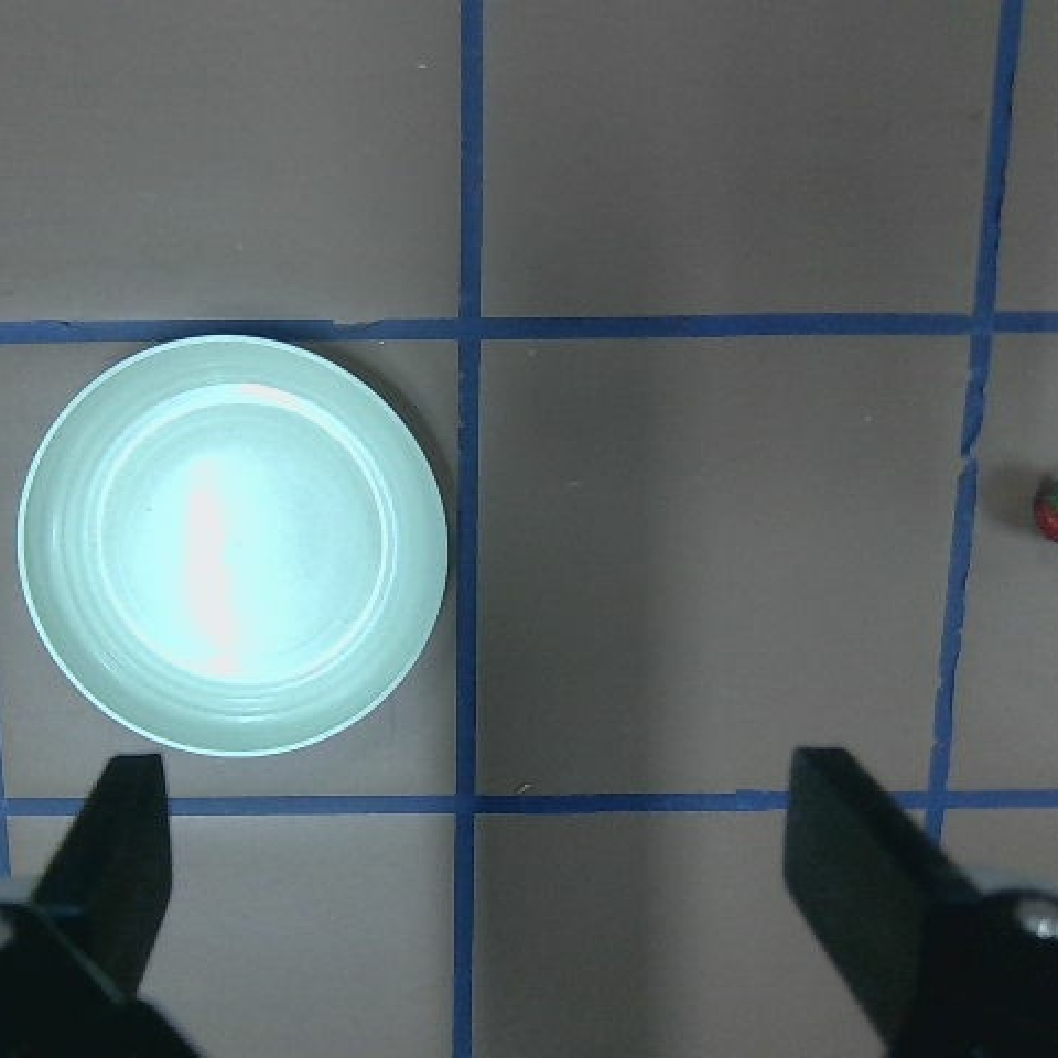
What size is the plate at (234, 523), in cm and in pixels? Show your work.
Physical size ≈ 19.8 cm
Edge pixels: (18, 545), (446, 545)
Size in the image = 446 − 18 = 428 px
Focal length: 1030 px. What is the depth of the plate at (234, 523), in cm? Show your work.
Depth = focal length × physical size ÷ size in the image = 1030 × 19.8 ÷ 428 = 47.6 cm
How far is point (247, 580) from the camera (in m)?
0.498
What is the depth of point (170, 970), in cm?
54.4
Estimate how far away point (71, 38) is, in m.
0.460
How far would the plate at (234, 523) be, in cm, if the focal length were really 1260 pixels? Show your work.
Depth = focal length × physical size ÷ size in the image = 1260 × 19.8 ÷ 428 = 58.3 cm
